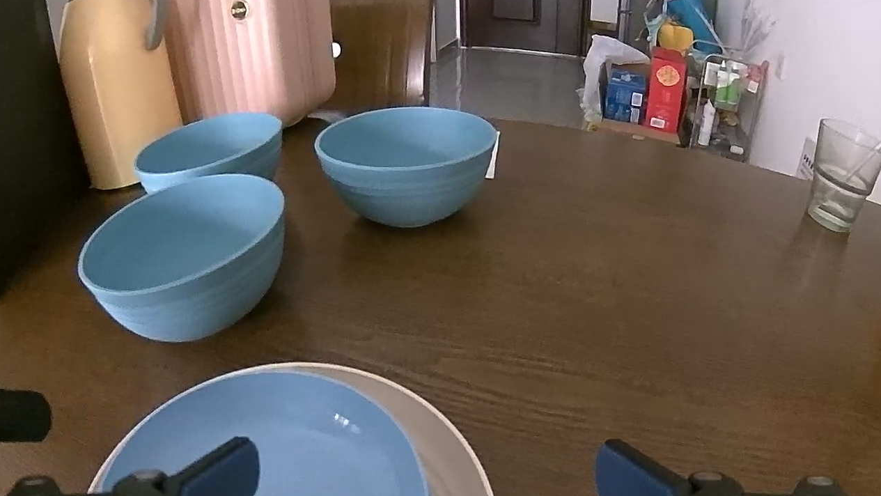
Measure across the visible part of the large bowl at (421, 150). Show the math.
Actual size ≈ 12.8 cm
Edge pixels: (322, 167), (487, 167)
Apparent size = 487 - 322 = 165 px
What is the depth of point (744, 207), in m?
0.467
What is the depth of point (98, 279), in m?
0.298
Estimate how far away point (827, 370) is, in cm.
28.8
